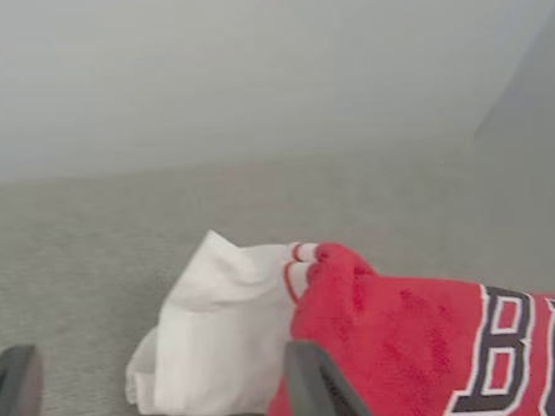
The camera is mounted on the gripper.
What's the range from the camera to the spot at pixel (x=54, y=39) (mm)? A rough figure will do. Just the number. 450
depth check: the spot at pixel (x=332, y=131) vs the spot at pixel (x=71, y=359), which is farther spot at pixel (x=332, y=131)
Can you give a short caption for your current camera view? A gripper hovers near crumpled fabric lying on a plain grey surface.
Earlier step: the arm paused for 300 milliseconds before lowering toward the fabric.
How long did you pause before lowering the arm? I paused for 300 milliseconds.
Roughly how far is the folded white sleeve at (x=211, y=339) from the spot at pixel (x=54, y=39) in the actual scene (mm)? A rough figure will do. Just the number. 298
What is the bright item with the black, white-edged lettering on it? It looks like a red and white garment, probably a sports jersey.
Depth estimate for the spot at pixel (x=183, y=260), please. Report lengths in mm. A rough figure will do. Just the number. 358
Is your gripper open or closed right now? My gripper is open, with its two fingers spread well apart.
